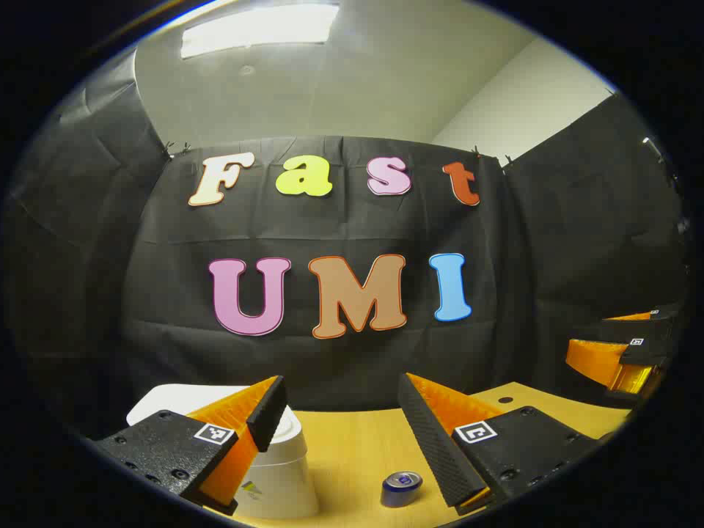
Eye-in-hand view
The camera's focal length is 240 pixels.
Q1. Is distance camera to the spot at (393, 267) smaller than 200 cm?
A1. yes

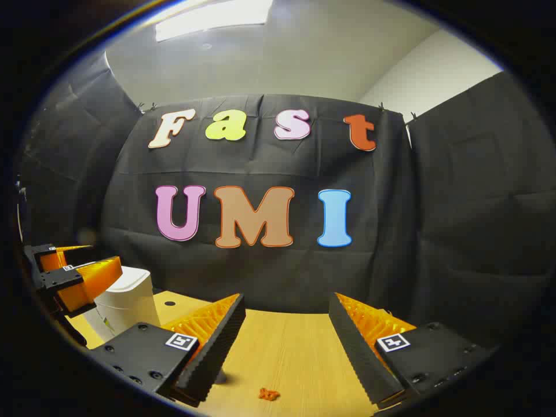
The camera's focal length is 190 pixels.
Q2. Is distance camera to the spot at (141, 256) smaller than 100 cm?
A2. yes

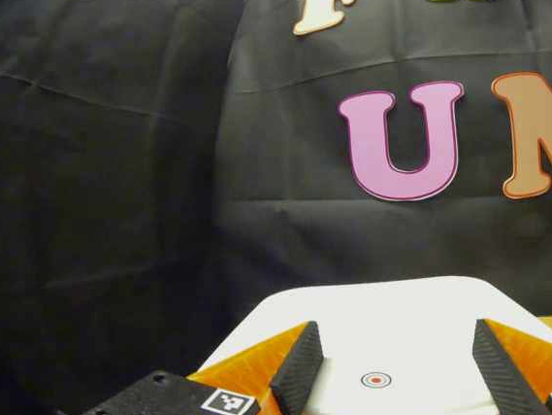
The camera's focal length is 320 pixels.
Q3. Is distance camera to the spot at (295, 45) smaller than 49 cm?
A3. no

